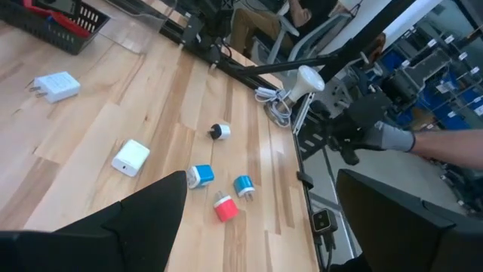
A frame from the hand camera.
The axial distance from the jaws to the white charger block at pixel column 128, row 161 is 9.3 inches.
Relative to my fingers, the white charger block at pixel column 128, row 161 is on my left.
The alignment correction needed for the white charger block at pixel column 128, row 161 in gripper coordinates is 7.2 inches to the left and 4.0 inches down.
